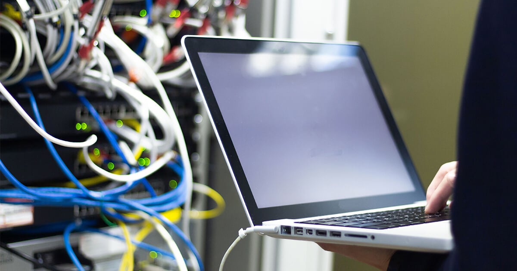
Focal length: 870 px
Say the depth of the ethernet cable at (212, 196). Measure in meters. Use a full sentence.
Answer: From where the picture was taken, the ethernet cable at (212, 196) is about 1.53 m away.
Calculate the distance from the ethernet cable at (212, 196) to the white cable at (166, 103). Measure in meters. Use a full sentence.
Answer: The distance separating the ethernet cable at (212, 196) and the white cable at (166, 103) is roughly 0.29 m.
Which has the lower depth value, the white cable at (166, 103) or the laptop keyboard at (384, 219)? Use a full sentence.
Answer: Looking at the white cable at (166, 103) and the laptop keyboard at (384, 219), what sits nearer the lens is the laptop keyboard.
